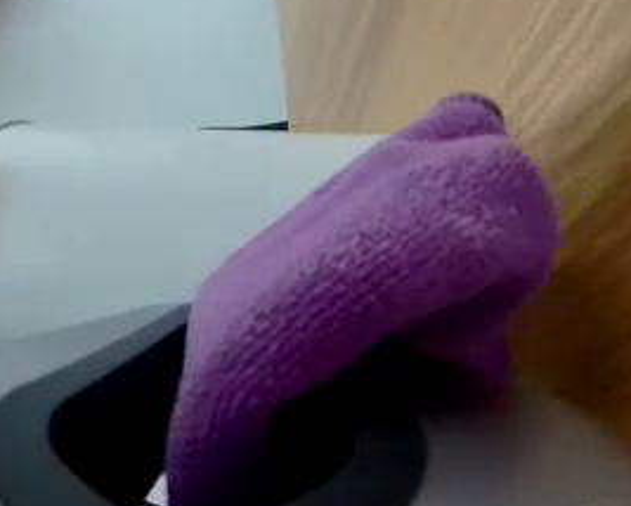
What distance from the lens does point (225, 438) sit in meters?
0.08

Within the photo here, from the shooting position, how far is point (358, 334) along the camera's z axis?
0.08 m

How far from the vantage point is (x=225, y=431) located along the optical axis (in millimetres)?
81

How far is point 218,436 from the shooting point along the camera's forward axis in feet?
0.27

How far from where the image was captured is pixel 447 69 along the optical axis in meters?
0.19

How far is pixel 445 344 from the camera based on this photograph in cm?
9.4

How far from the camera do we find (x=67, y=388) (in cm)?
6.0

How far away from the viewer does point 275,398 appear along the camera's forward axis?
0.263 feet
